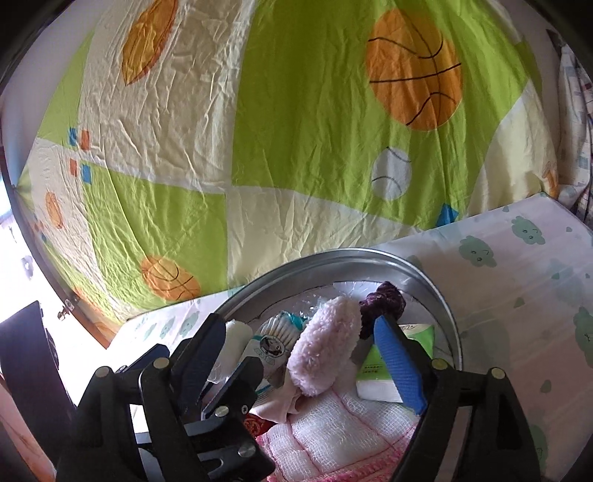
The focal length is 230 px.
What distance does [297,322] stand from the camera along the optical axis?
0.210 m

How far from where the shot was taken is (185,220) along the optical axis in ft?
1.077

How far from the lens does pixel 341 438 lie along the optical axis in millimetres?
109

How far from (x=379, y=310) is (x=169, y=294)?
46.8cm

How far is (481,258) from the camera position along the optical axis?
20.5 cm

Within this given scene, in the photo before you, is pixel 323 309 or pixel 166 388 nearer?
pixel 166 388

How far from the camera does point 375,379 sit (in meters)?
0.126

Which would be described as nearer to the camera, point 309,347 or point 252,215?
point 309,347

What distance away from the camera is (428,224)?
29.4cm

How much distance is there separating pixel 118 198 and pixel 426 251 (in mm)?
505

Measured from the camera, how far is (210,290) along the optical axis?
45.2cm

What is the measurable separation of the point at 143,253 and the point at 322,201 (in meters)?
0.354

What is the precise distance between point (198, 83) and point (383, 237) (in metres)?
0.334

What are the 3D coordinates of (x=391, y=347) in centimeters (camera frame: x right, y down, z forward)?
(4.2, 4.2, 9.2)

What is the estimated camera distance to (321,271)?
0.898ft

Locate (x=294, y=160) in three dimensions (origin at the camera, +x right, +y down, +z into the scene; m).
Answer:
(-0.006, -0.124, 0.281)

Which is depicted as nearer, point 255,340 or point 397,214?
point 255,340

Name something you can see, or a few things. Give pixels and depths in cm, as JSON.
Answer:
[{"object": "purple scrunchie", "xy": [384, 300], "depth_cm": 17.4}]
